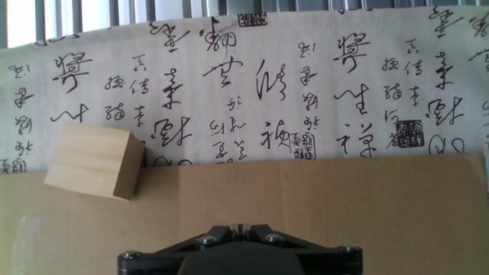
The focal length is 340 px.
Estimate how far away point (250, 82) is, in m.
0.384
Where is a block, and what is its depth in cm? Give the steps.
Position in the image: (97, 157)
Endpoints: (55, 151), (139, 168)
Size in the image = √((139 − 55)² + (168 − 151)²) = 86 px
Physical size ≈ 7.8 cm
Distance from the camera = focal length × physical size ÷ size in the image = 340 × 7.8 ÷ 86 = 30.8 cm
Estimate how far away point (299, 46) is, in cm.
38.9
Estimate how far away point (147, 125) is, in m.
0.373
